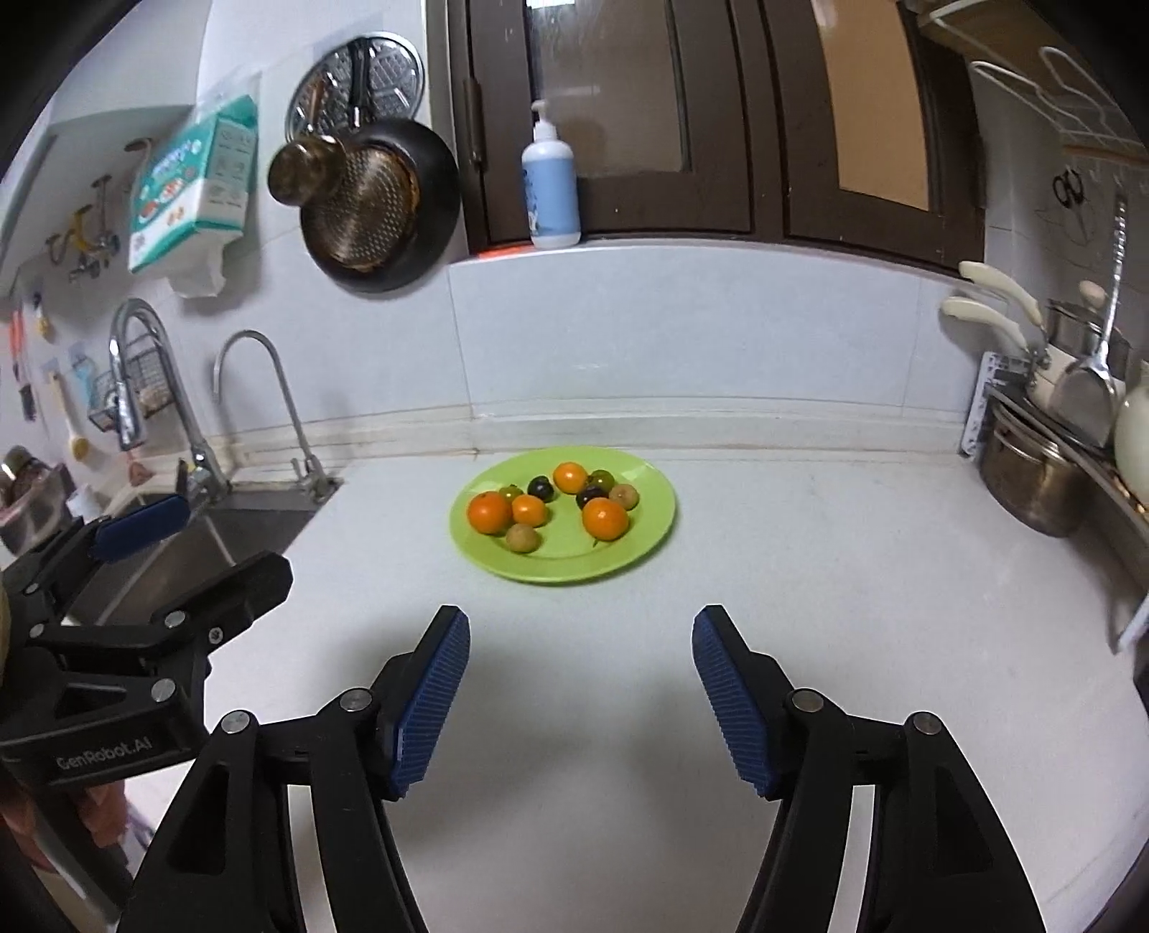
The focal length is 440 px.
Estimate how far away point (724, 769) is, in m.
0.217
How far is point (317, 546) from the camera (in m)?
0.429
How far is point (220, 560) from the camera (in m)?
0.436
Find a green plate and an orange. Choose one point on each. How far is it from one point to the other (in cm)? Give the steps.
Green plate: pixel (568, 555), depth ≈ 38.3 cm
Orange: pixel (604, 516), depth ≈ 37.9 cm
Offset in the image plane ≈ 4.6 cm
Depth offset = 38.3 − 37.9 = 0.4 cm
Straight-line distance = √(offset in the image plane² + depth offset²) = √(4.6² + 0.4²) = 4.6 cm
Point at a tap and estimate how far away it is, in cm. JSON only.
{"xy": [209, 481], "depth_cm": 55.6}
